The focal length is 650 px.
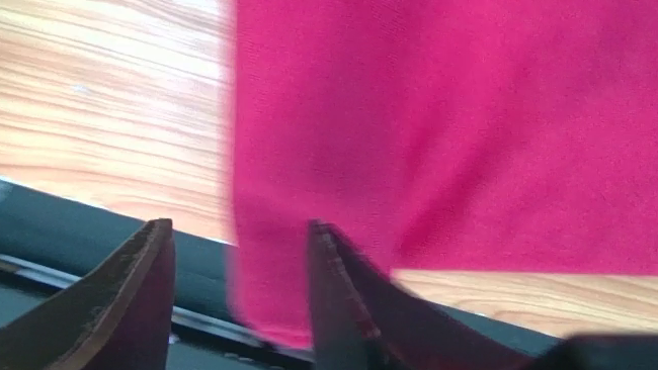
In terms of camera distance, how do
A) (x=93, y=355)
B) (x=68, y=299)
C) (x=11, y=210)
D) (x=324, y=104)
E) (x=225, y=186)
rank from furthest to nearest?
1. (x=11, y=210)
2. (x=225, y=186)
3. (x=324, y=104)
4. (x=68, y=299)
5. (x=93, y=355)

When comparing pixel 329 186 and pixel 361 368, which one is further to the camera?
pixel 329 186

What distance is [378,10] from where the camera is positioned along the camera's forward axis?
0.18 m

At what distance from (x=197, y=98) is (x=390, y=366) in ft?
0.47

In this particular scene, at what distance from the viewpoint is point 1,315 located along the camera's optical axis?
223 mm

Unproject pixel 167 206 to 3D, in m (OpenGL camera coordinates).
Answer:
(-0.053, -0.007, -0.209)

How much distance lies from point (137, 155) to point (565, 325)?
0.14m

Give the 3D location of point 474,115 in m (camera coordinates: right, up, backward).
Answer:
(0.040, 0.020, -0.190)

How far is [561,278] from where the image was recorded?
0.675ft

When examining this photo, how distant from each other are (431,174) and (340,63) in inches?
1.68

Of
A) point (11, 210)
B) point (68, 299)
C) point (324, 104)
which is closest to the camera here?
point (68, 299)

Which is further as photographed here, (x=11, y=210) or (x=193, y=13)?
(x=11, y=210)

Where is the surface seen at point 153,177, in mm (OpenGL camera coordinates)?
(-57, 2, -207)

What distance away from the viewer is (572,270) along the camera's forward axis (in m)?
0.20

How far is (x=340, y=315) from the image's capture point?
98 millimetres

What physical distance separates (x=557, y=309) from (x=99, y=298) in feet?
0.51

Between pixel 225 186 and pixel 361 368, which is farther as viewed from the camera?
pixel 225 186

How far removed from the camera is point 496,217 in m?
0.20

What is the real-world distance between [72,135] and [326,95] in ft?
0.28

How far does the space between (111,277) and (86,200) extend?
11.5cm

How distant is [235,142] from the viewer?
0.19 m

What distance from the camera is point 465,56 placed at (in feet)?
0.61

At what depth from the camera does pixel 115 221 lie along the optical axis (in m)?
0.22
